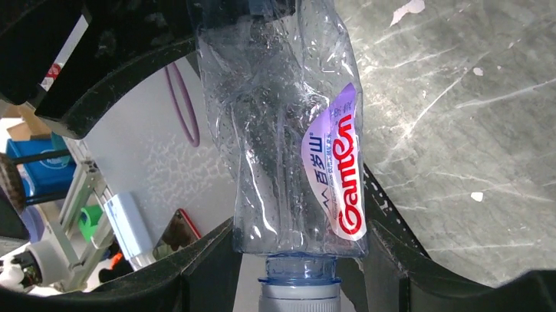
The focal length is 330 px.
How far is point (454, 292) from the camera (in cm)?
6.4
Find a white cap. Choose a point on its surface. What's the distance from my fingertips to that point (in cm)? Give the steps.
Where the fingertips would meet: at (304, 224), depth: about 14.9 cm
White cap: at (298, 308), depth: about 11.6 cm
Ahead = object depth - fingertip depth = 11.6 - 14.9 = -3.3 cm
Right of the fingertips: about -0.1 cm
Down from the fingertips: about 2.5 cm
Straight-line distance = sqrt(ahead^2 + right^2 + down^2) = sqrt((-3.3)^2 + (-0.1)^2 + 2.5^2) = 4.1 cm
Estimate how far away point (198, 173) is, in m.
0.501
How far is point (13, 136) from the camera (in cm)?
223.4
